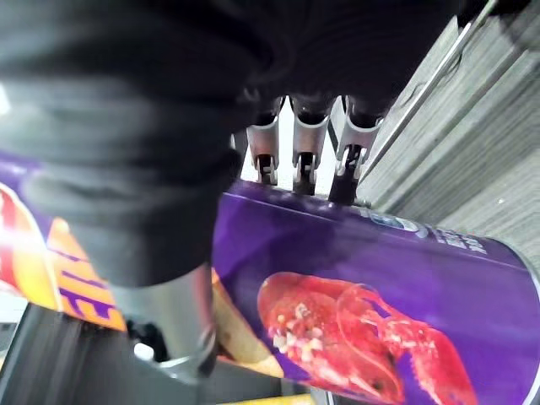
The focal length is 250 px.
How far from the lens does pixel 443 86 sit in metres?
0.710

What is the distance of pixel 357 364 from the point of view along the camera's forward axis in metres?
0.086

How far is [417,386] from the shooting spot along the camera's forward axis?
0.274 ft

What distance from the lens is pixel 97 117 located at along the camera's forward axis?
0.137ft

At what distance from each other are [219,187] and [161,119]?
0.065 ft

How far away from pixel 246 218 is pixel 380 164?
94.8 centimetres

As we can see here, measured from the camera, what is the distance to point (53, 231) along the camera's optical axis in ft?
0.286

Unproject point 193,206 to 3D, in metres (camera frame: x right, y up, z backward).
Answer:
(-0.015, 0.001, -0.056)

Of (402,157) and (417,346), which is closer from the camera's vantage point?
(417,346)

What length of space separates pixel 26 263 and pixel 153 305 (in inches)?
2.60

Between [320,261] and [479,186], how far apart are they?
737 millimetres

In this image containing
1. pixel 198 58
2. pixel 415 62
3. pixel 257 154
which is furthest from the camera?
pixel 257 154

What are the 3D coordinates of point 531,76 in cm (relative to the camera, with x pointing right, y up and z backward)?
(56.7, 28.8, -52.3)

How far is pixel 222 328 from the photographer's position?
0.090 m

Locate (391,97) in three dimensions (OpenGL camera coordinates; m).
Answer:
(0.044, 0.039, -0.087)

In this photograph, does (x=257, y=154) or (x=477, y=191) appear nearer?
(x=257, y=154)

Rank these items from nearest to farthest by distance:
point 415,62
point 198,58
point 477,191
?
point 198,58 < point 415,62 < point 477,191

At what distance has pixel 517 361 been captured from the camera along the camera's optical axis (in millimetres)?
79

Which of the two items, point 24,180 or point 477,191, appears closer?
point 24,180

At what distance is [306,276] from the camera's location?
90 millimetres

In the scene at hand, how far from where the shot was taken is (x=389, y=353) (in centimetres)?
8.4

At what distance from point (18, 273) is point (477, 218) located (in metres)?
0.811

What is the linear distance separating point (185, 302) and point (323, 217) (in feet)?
0.192
